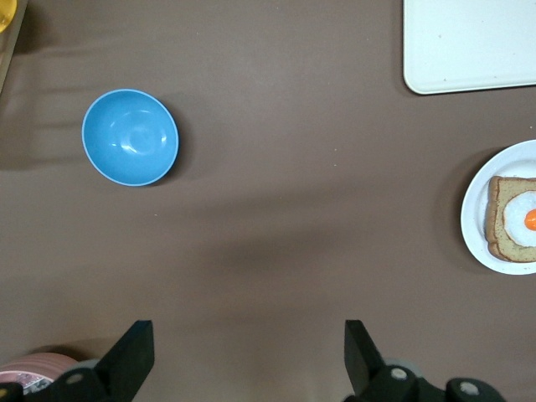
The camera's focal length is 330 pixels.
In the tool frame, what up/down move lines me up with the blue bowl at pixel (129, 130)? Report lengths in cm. Up: 14.6 cm
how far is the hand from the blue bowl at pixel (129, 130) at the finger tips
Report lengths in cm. About 42.5 cm
